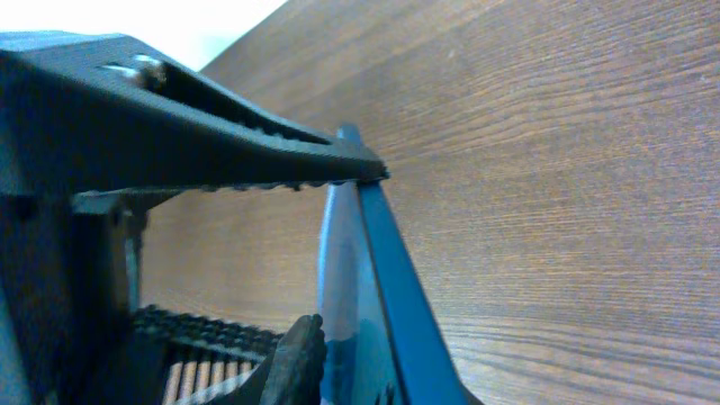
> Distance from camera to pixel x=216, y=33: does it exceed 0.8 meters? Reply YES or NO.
NO
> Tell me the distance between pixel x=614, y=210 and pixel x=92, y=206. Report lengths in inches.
10.1 inches
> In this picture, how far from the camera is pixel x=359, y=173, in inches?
3.8 inches
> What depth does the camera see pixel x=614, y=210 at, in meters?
0.217 meters
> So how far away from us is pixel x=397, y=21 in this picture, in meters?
0.345 meters
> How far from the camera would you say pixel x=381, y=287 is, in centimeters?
7.1 centimeters
